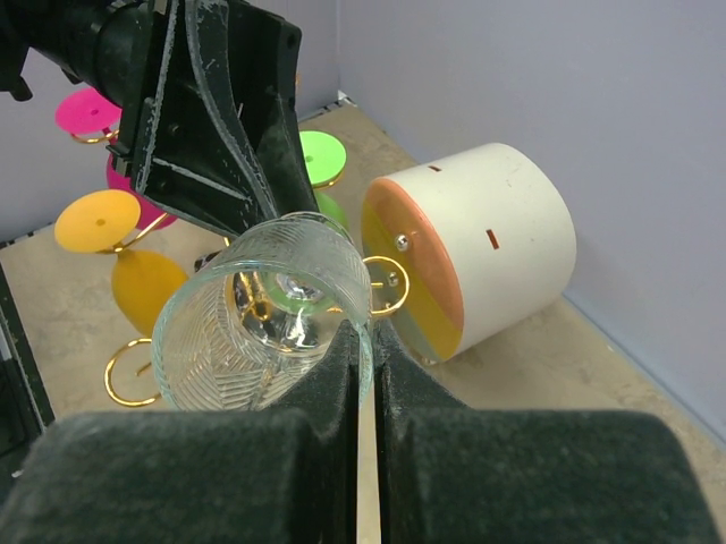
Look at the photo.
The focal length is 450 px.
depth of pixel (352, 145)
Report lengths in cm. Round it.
89 cm

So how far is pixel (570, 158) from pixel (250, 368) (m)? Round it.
0.58 m

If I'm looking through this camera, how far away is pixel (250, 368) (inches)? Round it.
7 in

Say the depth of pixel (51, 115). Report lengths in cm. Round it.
67 cm

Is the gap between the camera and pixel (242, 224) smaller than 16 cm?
no

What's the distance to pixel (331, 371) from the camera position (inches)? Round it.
4 in

